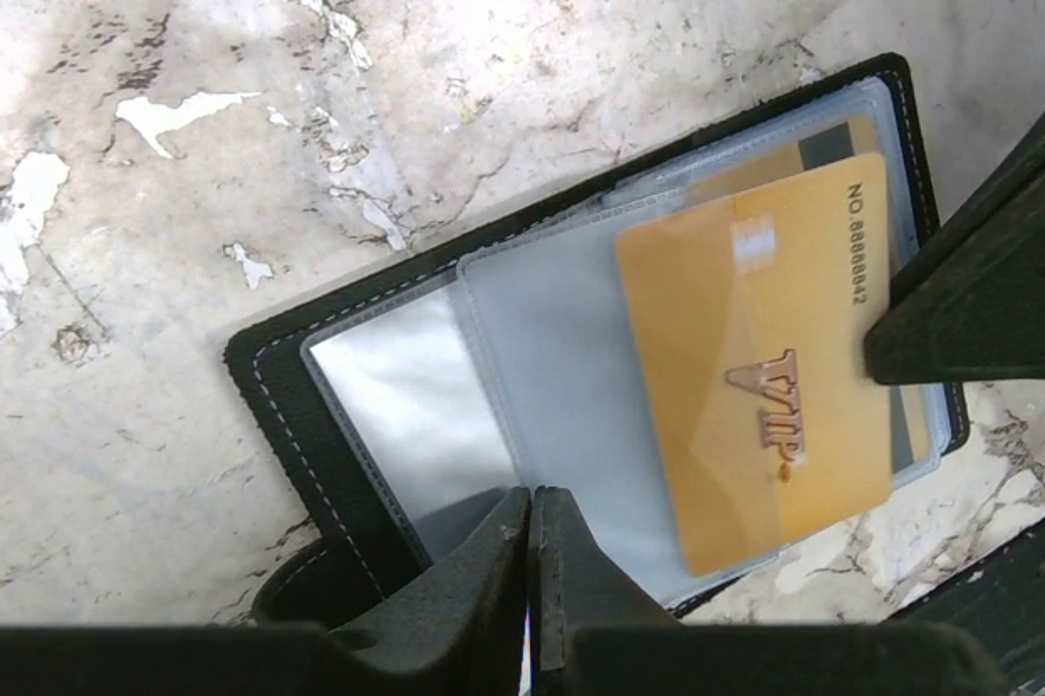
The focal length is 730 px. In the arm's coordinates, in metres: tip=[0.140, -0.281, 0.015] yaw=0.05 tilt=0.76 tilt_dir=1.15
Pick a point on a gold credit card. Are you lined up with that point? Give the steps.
Gold credit card: at (851, 138)
Going straight down, the gripper lands at: (520, 491)
Gap right in the image ≈ 0.070 m
Gap up in the image ≈ 0.074 m
Image right, in the arm's axes = (cos(yaw), sin(yaw)) = (cos(0.05), sin(0.05)) = (0.999, 0.050)
Image up, in the arm's axes = (-sin(yaw), cos(yaw)) = (-0.050, 0.999)
Move = gap right × image right + gap up × image up = 0.070 × (0.999, 0.050) + 0.074 × (-0.050, 0.999) = (0.066, 0.077) m
Target = tip + move = (0.140, -0.281) + (0.066, 0.077) = (0.206, -0.204) m
Distance to move = √(0.066² + 0.077²) = 0.101 m
Lined up (within 0.02 m)? 0.101 ≥ 0.02, so no
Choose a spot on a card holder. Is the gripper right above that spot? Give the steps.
Card holder: at (386, 529)
Going straight down, the gripper lands at: (520, 491)
Gap right in the image ≈ -0.030 m
Gap up in the image ≈ -0.001 m
Image right, in the arm's axes = (cos(yaw), sin(yaw)) = (cos(0.05), sin(0.05)) = (0.999, 0.050)
Image up, in the arm's axes = (-sin(yaw), cos(yaw)) = (-0.050, 0.999)
Move = gap right × image right + gap up × image up = -0.030 × (0.999, 0.050) + (-0.001) × (-0.050, 0.999) = (-0.030, -0.002) m
Target = tip + move = (0.140, -0.281) + (-0.030, -0.002) = (0.110, -0.283) m
Distance to move = √((-0.030)² + (-0.002)²) = 0.030 m
Lined up (within 0.02 m)? 0.030 ≥ 0.02, so no
